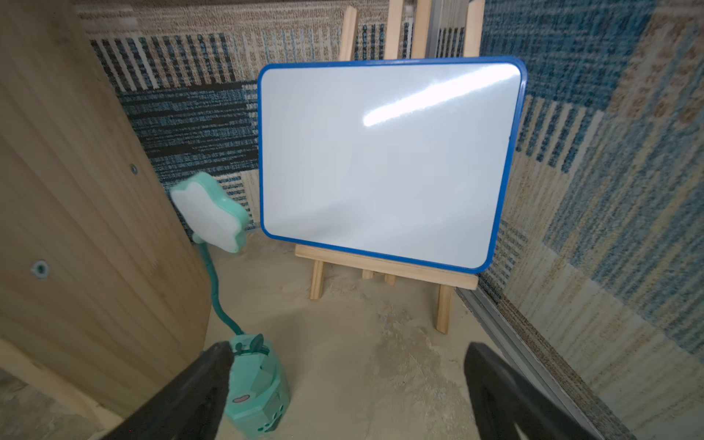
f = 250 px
If someone who confuses left with right were asked to point at the object on the right here, which would they point at, the wooden easel or the teal toy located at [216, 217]?
Answer:
the teal toy
Interpolating halfway from the teal toy toward the wooden easel, is the new point to the right or left of where you started?
Answer:
right
Is it true that the teal toy is closer to the camera than the wooden easel?
Answer:
yes
